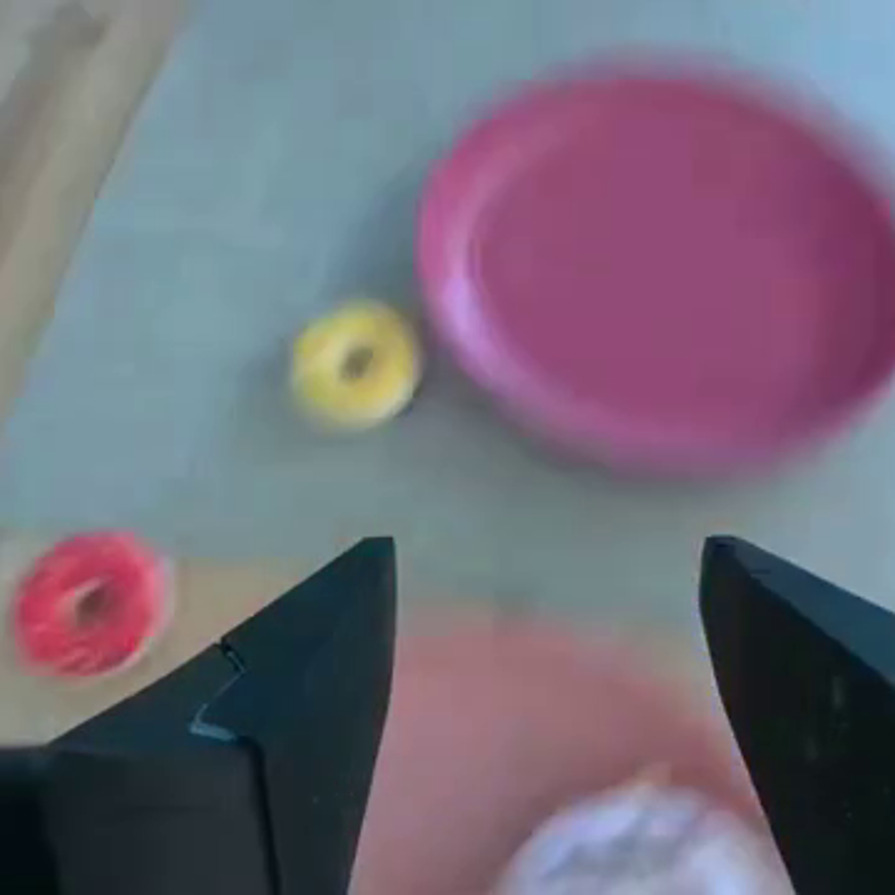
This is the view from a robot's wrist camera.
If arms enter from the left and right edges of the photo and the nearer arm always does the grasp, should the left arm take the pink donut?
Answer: Yes
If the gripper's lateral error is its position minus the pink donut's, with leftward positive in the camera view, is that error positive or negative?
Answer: Negative
